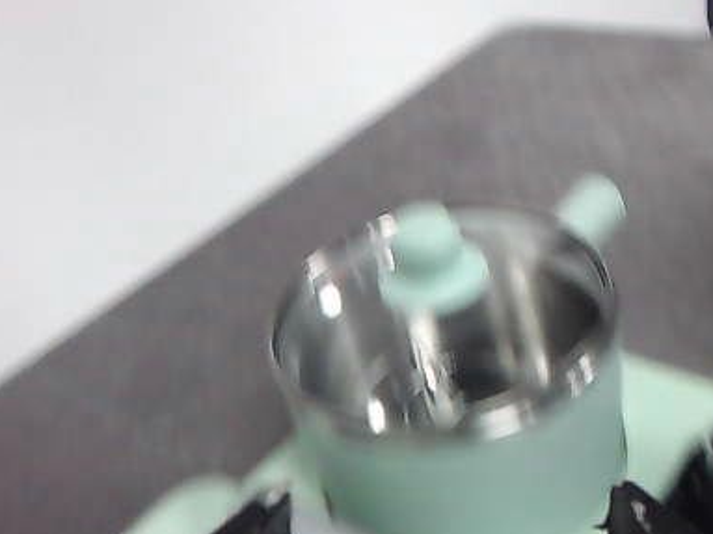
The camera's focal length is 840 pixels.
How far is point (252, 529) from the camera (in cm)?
10.5
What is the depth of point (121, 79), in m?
0.686
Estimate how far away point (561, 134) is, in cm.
82.5
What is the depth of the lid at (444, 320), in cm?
38.9
